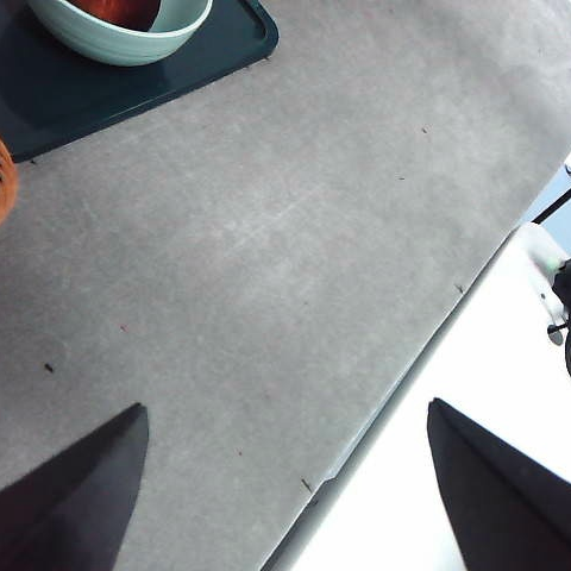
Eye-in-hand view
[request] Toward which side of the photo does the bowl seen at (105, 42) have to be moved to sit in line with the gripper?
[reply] Right.
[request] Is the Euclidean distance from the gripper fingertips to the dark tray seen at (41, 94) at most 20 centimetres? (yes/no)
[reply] No.
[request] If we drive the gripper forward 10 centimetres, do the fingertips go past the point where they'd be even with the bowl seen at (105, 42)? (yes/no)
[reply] No.
